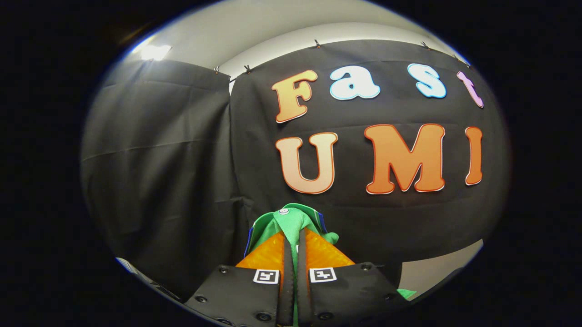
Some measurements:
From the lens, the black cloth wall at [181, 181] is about 53.4cm away.
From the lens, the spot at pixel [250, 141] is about 83.1cm away.
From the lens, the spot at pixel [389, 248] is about 52.4cm away.
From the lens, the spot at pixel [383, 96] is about 47.7cm away.
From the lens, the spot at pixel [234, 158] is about 82.5cm away.
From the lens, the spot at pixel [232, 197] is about 78.0cm away.
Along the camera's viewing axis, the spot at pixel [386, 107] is 48.4cm out.
